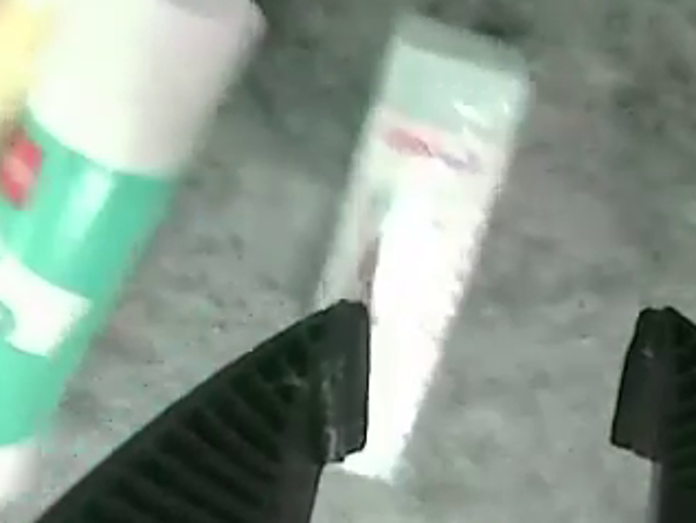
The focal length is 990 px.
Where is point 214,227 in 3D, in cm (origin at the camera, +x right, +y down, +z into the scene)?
(-1.9, -0.5, 14.4)

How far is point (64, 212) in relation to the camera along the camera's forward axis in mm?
127

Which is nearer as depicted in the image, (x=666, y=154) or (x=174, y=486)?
(x=174, y=486)

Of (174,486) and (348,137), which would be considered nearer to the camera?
(174,486)

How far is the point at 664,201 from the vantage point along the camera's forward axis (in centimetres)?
13.2

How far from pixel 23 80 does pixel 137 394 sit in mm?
54

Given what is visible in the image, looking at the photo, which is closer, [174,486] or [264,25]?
[174,486]

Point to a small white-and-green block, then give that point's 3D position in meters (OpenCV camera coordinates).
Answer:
(422, 225), at (0.010, -0.005, 0.131)

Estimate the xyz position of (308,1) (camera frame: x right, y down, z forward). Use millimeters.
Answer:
(-5, -33, 126)

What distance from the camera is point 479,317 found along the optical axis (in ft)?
0.478

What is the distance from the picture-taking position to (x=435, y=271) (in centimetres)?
13.5

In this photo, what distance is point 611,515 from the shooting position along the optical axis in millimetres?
160

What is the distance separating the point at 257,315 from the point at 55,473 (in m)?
0.048

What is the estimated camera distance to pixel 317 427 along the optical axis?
0.120 metres

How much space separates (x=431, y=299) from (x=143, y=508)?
53 millimetres

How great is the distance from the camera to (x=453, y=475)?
0.527ft

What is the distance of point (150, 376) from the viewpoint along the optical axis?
0.159 metres

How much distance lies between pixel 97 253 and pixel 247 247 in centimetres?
2.2
